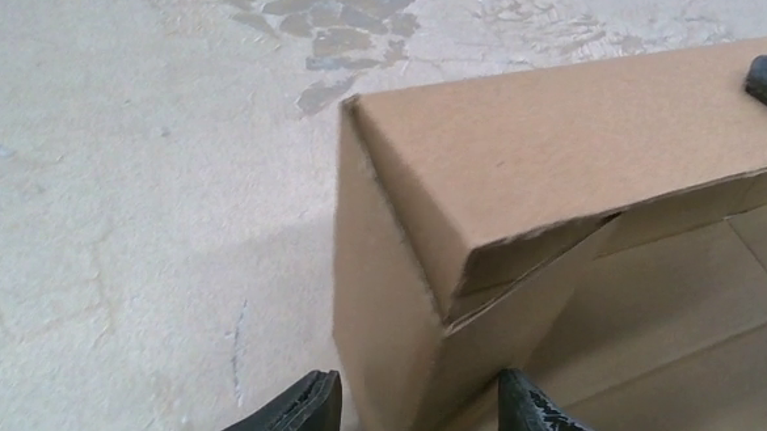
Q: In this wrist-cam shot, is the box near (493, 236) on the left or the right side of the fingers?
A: Right.
